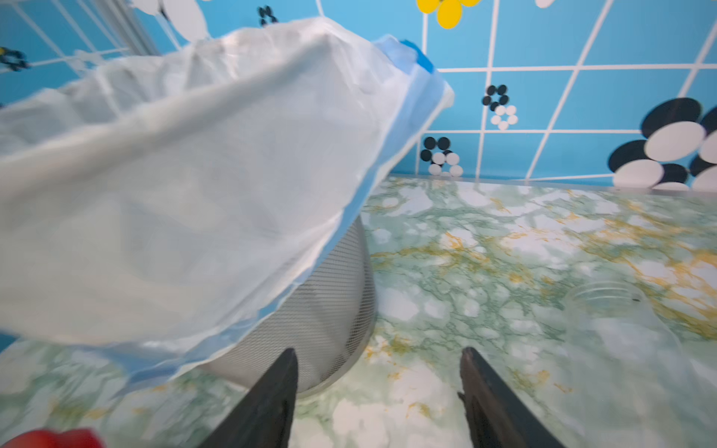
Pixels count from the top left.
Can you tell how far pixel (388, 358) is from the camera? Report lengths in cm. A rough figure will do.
about 28 cm
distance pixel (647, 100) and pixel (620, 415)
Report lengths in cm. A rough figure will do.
about 37 cm
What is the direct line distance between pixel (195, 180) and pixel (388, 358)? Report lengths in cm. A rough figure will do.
about 26 cm
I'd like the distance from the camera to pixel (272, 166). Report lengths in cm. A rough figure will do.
about 10 cm
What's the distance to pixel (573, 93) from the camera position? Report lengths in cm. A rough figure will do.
about 36 cm
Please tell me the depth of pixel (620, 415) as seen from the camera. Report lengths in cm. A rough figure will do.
about 21 cm
